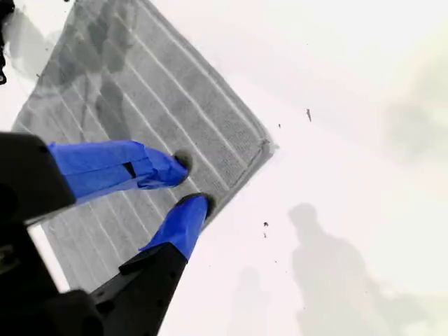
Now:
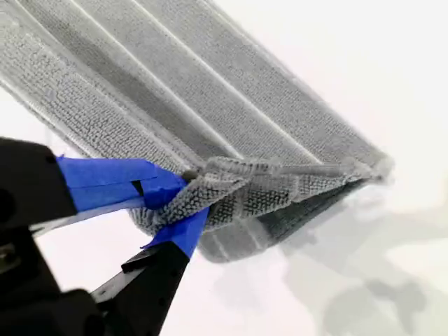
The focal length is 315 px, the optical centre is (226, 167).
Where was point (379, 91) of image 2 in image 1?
[232, 224]
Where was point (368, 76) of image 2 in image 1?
[227, 214]
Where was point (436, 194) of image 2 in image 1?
[256, 300]
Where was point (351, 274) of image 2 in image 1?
out of view
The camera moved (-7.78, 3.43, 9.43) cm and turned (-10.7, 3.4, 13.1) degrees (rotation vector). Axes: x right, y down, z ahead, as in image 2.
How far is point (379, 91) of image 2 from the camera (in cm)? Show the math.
Same point in image 1: (232, 224)
Lens distortion: small
With the camera's turn undone = (232, 224) rotated by (10.7, -3.4, -13.1) degrees = (219, 164)
Parallax in x = 219 − 379 = -160 px
Pixels from centre = 219 − 226 = -7 px
Depth = (focal length × move right − pixels from centre × move ahead) ÷ parallax = (315 × (-7.78) − (-7) × 9.43) ÷ (-160) = (-2450.7 − (-66.01)) ÷ (-160) = -2384.69 ÷ (-160) = 14.9 cm
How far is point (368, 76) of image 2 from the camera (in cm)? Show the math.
Same point in image 1: (227, 214)
Lens distortion: small
With the camera's turn undone = (227, 214) rotated by (10.7, -3.4, -13.1) degrees = (212, 156)
Parallax in x = 212 − 368 = -156 px
Pixels from centre = 212 − 226 = -14 px
Depth = (focal length × move right − pixels from centre × move ahead) ÷ parallax = (315 × (-7.78) − (-14) × 9.43) ÷ (-156) = (-2450.7 − (-132.02)) ÷ (-156) = -2318.68 ÷ (-156) = 14.9 cm
